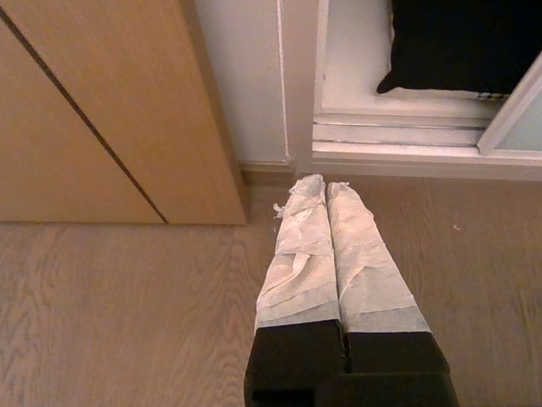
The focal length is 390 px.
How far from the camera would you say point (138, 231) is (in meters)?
0.77

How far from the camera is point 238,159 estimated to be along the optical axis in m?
0.75

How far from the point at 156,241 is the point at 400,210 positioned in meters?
0.48

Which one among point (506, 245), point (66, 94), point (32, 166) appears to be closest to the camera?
point (66, 94)

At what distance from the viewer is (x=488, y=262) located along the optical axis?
2.321 ft

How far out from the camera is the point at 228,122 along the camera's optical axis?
64.7 cm

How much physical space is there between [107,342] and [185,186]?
32.5cm

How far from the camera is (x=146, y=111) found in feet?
1.43

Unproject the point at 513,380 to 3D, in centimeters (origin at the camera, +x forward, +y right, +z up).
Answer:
(62.2, 40.2, -29.4)

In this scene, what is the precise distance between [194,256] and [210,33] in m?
0.41

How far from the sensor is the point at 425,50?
2.400 ft

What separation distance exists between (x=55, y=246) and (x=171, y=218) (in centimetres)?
24.9

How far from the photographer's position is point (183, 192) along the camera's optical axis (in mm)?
620

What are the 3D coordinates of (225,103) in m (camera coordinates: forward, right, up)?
(0.600, -0.068, 0.153)

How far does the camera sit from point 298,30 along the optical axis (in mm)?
481

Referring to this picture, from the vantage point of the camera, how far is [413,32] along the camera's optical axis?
75.4cm

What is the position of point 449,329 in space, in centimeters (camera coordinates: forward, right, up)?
(66.2, 31.1, -22.0)

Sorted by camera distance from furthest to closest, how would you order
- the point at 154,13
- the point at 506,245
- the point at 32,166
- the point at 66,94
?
the point at 506,245, the point at 32,166, the point at 66,94, the point at 154,13

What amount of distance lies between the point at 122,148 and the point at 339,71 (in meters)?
0.50

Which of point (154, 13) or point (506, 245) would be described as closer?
point (154, 13)

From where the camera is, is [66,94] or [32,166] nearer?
[66,94]

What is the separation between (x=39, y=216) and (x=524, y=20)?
3.291 feet

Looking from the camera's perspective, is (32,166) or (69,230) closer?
(32,166)
